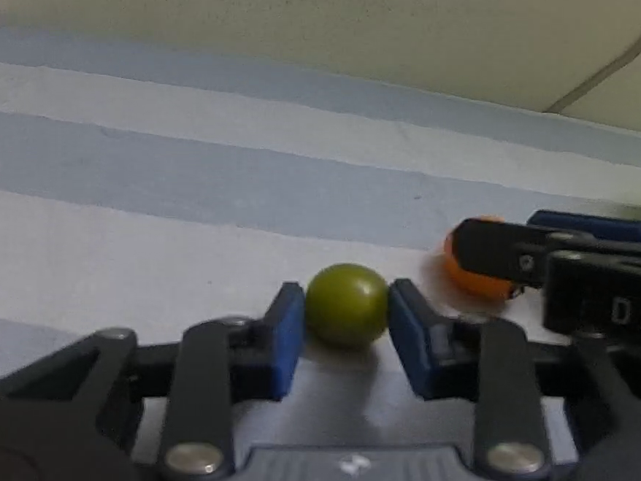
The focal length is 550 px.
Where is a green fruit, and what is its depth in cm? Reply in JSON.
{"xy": [347, 298], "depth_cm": 15.4}
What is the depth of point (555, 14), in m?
0.37
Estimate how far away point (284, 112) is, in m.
0.29
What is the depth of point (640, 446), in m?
0.06
